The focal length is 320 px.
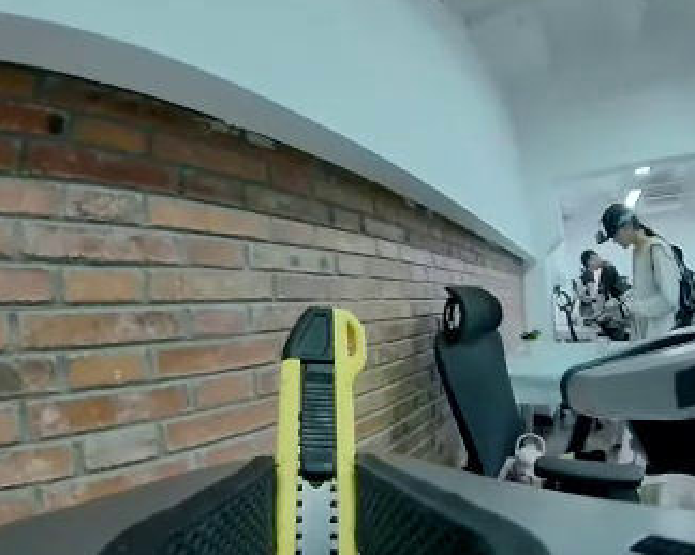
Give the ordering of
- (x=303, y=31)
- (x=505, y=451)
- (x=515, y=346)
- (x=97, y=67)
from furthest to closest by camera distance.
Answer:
(x=515, y=346), (x=505, y=451), (x=303, y=31), (x=97, y=67)

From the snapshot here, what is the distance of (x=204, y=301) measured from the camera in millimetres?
477

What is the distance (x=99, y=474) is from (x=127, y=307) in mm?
237

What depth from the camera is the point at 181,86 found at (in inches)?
15.32

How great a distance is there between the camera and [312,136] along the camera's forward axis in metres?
0.577

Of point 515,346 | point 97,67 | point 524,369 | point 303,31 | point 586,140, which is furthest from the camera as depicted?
point 586,140

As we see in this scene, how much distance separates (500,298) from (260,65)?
1790 millimetres

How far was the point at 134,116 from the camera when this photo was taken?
1.343 ft

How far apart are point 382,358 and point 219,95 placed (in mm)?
695

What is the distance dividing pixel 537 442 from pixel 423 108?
1108 mm

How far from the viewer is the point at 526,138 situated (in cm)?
259.8

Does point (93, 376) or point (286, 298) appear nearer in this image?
point (93, 376)

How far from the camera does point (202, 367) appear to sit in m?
0.458

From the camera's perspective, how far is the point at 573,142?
2379mm

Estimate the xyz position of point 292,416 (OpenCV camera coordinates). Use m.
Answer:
(-0.017, 0.046, 0.100)

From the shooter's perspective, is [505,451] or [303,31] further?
[505,451]

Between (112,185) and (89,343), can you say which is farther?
(112,185)

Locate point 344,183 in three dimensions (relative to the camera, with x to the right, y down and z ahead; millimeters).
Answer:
(-6, -233, 787)

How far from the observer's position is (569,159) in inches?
94.74

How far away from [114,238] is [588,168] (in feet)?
10.218

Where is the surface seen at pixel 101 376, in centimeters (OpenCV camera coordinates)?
(-32.0, 12.7, 34.0)

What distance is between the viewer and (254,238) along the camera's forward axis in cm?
56.5

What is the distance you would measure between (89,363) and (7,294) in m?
0.135
